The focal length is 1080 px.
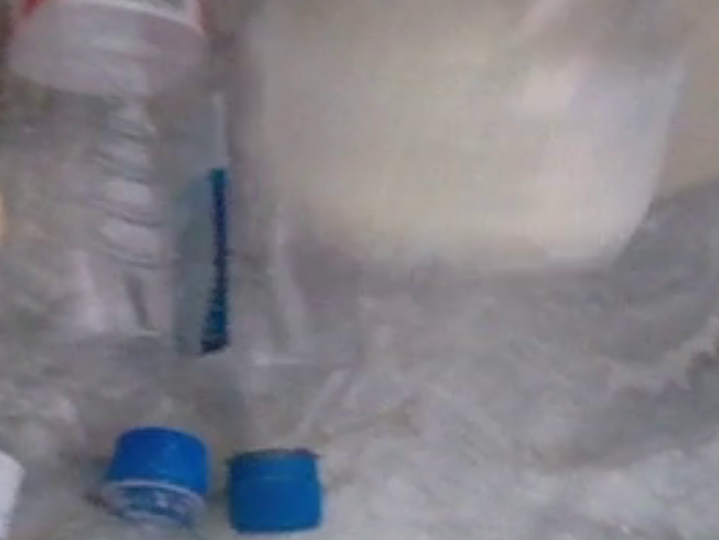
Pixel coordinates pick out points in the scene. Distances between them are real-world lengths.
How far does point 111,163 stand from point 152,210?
0.023 metres

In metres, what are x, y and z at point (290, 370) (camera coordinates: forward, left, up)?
(0.410, 0.026, -0.036)

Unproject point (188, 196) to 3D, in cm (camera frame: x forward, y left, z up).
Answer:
(36.7, 5.8, 2.5)

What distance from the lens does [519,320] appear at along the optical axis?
49.1cm

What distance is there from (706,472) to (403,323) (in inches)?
7.24

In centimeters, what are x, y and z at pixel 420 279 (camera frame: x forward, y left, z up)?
(46.4, -2.5, -0.3)

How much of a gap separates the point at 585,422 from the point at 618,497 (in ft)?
0.111

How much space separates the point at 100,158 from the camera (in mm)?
384

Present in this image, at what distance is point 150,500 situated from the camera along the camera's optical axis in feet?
1.093

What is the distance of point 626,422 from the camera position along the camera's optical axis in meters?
0.514

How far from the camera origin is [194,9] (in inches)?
13.93

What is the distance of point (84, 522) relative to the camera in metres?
0.345

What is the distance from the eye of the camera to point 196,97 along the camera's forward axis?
0.396 metres

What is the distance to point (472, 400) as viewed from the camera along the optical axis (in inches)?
18.11

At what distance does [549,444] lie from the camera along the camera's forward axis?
479 mm
